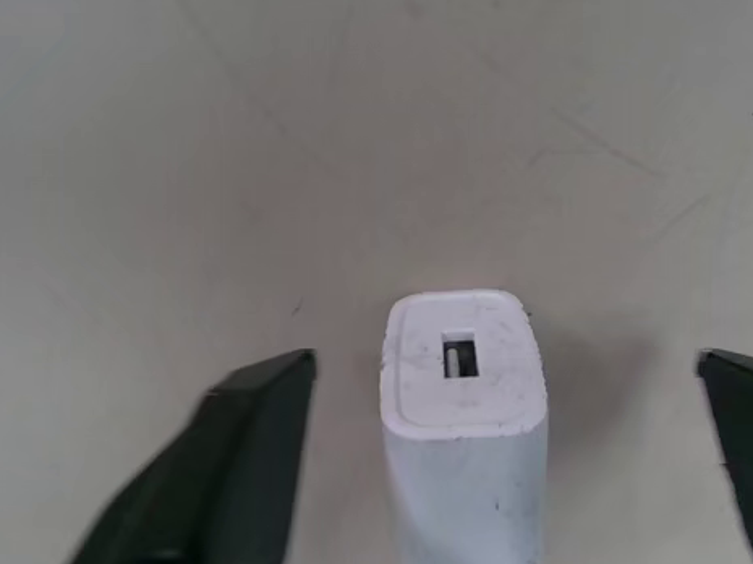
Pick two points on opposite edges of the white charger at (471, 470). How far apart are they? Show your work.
True size: about 2.1 cm
Endpoints: (389, 470), (544, 470)
Size in the image = 544 - 389 = 155 px
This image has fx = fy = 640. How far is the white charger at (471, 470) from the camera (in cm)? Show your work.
Distance = focal length * true size / size in the image = 640 * 2.1 / 155 = 8.7 cm
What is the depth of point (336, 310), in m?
0.11
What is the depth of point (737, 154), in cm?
9.8
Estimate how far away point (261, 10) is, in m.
0.09
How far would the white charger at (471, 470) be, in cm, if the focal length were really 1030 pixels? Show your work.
Distance = focal length * true size / size in the image = 1030 * 2.1 / 155 = 14.0 cm
